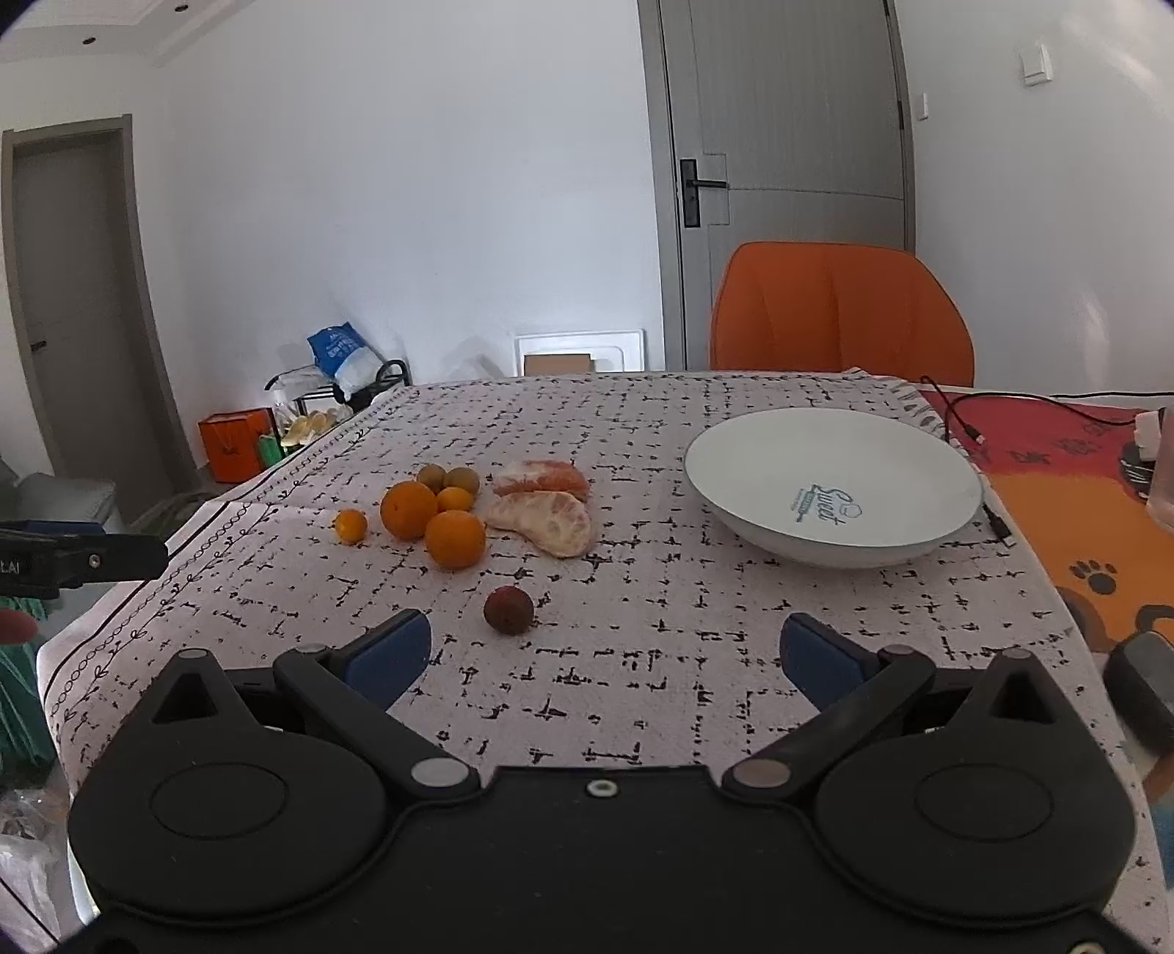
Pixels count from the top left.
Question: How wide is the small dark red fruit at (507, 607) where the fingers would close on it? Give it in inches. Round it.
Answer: 1 in

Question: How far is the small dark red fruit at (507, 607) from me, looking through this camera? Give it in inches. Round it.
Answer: 11 in

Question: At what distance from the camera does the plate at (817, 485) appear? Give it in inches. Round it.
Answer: 15 in

